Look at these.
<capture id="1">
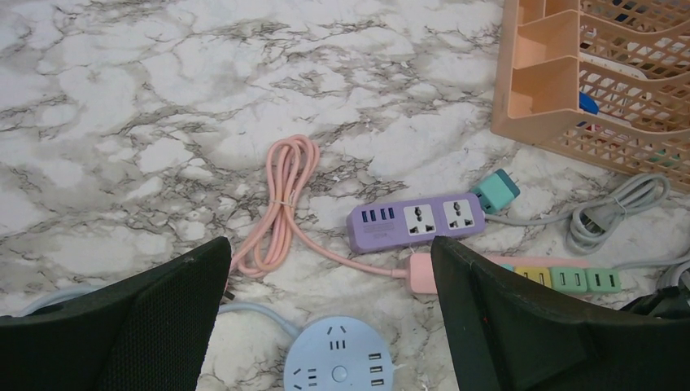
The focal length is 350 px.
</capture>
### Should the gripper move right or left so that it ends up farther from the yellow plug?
Left.

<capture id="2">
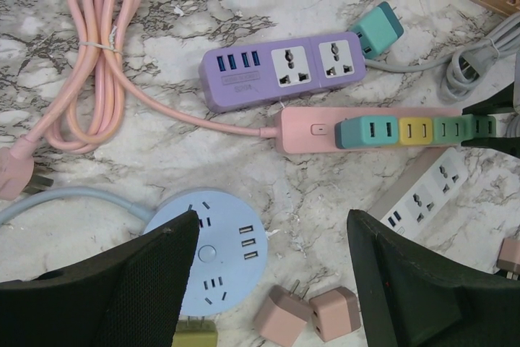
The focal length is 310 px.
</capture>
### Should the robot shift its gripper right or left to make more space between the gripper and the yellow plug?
Left.

